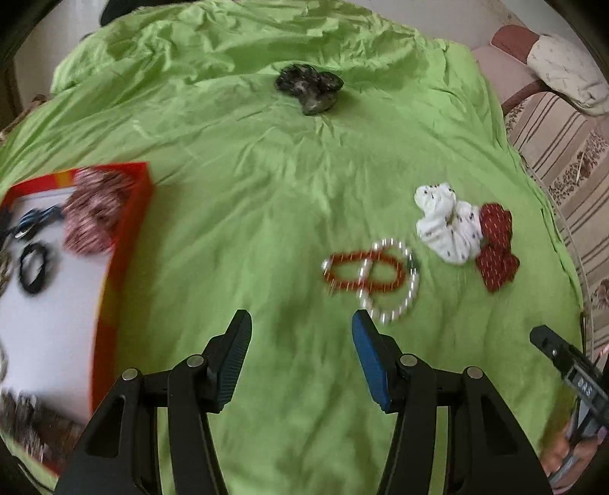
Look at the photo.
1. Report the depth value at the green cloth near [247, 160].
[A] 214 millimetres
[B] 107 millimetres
[A]
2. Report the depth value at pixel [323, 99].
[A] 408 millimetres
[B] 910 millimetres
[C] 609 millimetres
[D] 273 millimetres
[D]
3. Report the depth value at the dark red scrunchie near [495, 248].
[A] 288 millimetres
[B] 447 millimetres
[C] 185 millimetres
[C]
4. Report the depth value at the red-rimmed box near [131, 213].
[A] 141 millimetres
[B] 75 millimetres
[A]
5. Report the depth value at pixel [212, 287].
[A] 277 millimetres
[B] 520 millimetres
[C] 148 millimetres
[C]
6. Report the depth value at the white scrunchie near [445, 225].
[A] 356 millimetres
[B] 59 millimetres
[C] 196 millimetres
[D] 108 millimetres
[C]
